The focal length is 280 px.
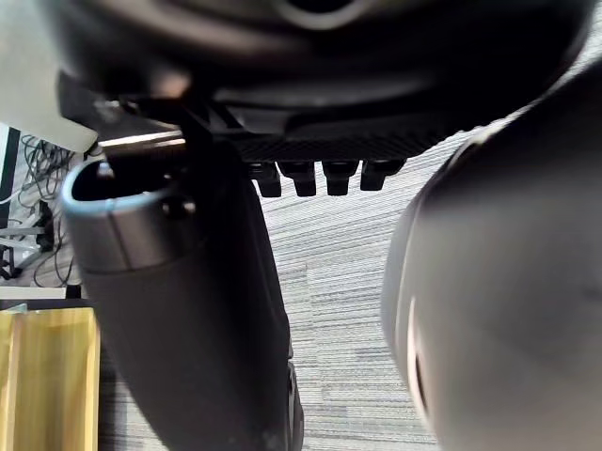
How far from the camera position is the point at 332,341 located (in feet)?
1.912

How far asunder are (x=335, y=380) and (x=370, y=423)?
0.310 ft

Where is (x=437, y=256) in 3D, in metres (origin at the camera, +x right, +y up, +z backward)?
(0.032, -0.007, -0.071)

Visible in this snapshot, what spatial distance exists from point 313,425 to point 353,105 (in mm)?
667

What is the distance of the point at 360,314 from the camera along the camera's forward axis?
570 mm

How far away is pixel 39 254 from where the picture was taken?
1040 mm

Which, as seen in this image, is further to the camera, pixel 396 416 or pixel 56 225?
pixel 56 225

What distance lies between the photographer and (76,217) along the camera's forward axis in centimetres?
4.1

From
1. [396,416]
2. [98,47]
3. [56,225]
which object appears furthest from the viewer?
[56,225]

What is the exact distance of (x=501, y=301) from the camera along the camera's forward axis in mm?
58

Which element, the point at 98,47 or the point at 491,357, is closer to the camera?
the point at 98,47

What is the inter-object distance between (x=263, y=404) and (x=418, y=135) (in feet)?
0.217

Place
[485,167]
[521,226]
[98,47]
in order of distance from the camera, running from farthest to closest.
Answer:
1. [485,167]
2. [521,226]
3. [98,47]

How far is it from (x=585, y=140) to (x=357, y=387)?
581mm

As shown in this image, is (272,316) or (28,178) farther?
(28,178)

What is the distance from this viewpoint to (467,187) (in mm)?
94

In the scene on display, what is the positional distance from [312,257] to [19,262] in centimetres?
121.2

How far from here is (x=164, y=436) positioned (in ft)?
0.201

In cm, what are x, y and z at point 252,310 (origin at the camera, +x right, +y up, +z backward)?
(-1.1, -1.6, -5.6)

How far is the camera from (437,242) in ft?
0.235

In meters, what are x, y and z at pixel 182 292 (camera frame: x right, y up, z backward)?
(-0.020, -0.010, -0.045)

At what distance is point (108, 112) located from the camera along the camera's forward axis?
1.71 inches
